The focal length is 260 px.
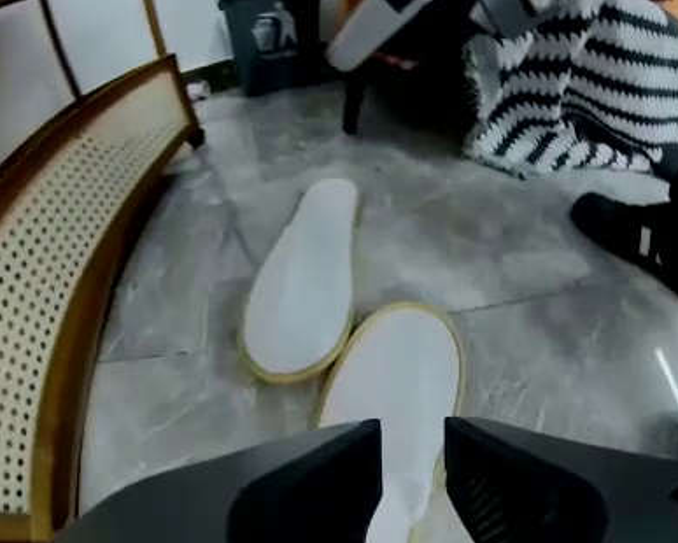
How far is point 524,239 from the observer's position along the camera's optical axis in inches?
10.89

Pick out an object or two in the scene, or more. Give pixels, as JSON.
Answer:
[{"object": "rattan rail", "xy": [16, 282]}, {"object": "dark bin", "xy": [275, 28]}]

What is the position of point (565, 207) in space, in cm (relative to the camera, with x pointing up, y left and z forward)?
(10.9, -34.0, 30.6)

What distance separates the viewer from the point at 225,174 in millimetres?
444

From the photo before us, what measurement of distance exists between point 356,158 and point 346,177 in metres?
0.059

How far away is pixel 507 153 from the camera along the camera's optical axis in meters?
0.401

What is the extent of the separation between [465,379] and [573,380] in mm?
111

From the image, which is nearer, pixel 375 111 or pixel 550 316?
pixel 550 316

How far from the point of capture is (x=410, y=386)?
7.50 inches

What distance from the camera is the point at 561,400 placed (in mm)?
160

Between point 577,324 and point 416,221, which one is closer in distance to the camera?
point 577,324

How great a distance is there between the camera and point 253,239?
0.333 m

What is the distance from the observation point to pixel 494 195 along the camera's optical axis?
13.14 inches

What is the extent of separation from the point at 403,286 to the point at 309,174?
9.73 inches

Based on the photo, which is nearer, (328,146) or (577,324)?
(577,324)

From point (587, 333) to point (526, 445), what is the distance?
0.244m

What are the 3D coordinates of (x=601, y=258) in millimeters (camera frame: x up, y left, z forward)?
(25, -344, 241)

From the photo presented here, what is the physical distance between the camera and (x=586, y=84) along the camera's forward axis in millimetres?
302
